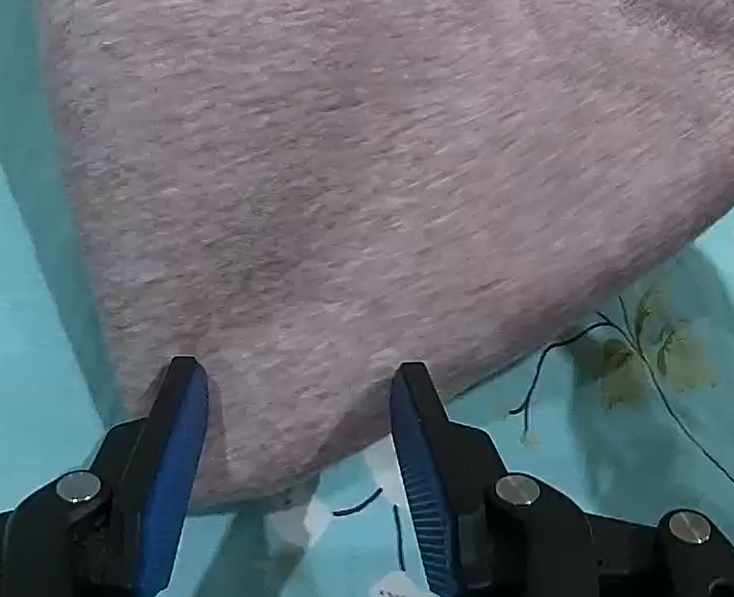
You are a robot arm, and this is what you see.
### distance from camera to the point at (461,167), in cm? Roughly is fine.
14

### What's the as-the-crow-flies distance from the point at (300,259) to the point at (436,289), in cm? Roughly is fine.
3

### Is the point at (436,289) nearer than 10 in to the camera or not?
Yes.

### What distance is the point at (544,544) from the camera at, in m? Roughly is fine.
0.07

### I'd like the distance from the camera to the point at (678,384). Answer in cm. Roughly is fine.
25

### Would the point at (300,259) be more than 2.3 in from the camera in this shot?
Yes.

